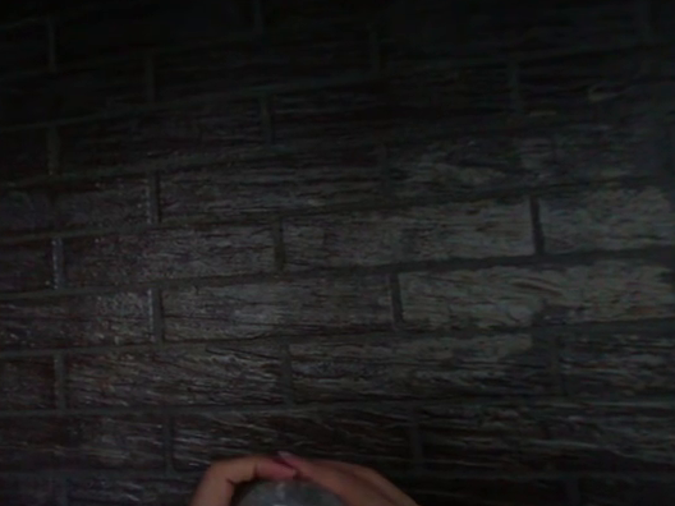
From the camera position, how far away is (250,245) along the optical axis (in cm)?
54.0

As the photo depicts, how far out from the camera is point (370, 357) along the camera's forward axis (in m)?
0.506

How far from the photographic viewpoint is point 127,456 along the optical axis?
427 millimetres

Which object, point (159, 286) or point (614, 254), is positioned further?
point (614, 254)

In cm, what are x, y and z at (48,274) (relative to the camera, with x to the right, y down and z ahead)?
(-40.0, 3.0, 50.1)

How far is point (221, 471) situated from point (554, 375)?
17.97 inches

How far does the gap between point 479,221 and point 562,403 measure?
0.302 m

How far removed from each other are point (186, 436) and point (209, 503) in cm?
32.9

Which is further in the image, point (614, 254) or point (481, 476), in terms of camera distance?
point (614, 254)

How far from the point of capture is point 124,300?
49.9 cm

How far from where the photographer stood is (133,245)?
52.8cm

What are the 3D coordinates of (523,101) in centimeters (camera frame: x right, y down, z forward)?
(21.1, -23.1, 63.0)

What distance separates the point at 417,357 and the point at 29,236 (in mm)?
576

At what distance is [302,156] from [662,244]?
0.443m

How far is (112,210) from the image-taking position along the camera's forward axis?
0.544 m

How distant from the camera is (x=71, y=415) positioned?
0.437 meters

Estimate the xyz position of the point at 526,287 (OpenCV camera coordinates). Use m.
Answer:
(0.218, 0.062, 0.551)

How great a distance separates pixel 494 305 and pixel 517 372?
0.109 metres

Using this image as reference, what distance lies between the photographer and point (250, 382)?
47.5 centimetres

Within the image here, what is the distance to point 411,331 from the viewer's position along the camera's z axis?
1.715ft

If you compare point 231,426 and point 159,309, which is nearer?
point 231,426
